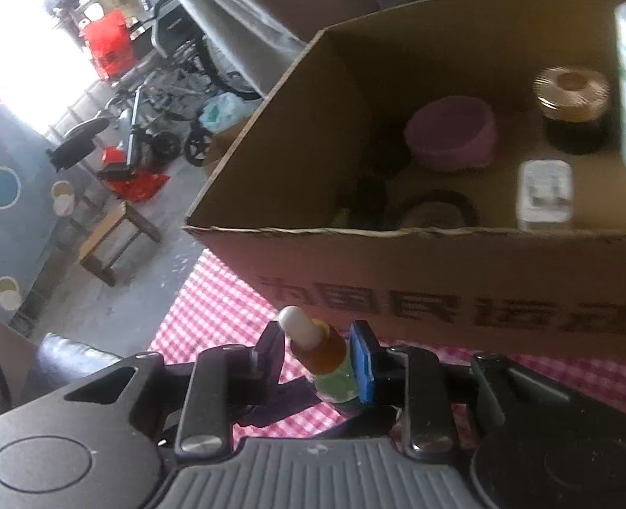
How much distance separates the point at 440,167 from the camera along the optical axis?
0.271 metres

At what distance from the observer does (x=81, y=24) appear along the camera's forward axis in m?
1.546

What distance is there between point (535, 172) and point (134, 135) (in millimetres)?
1448

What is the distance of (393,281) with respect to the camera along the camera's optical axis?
0.513 ft

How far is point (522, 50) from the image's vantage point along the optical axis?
0.227 meters

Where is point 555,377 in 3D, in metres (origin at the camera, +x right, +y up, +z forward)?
(0.122, -0.064, 0.165)

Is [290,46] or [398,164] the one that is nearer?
[398,164]

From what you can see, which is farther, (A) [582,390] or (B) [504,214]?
(B) [504,214]

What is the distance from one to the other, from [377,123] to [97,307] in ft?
4.802

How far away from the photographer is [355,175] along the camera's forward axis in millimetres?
315

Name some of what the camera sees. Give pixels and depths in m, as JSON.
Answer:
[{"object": "gold lid", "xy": [571, 108], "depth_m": 0.199}, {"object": "tape roll", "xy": [432, 208], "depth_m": 0.256}, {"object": "pink bowl", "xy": [451, 133], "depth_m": 0.274}, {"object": "white charger", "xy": [544, 192], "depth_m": 0.171}, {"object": "box", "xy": [479, 276], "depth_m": 0.129}, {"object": "wheelchair", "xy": [162, 108], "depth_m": 1.484}]

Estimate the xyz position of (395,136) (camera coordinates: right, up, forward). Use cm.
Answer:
(7.1, 10.1, 32.5)

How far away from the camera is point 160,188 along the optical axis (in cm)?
172.0

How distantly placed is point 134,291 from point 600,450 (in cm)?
146.4

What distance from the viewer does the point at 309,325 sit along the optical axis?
0.122m

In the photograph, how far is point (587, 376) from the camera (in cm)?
15.5

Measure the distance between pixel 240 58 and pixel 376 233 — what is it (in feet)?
4.259

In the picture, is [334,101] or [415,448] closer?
[415,448]
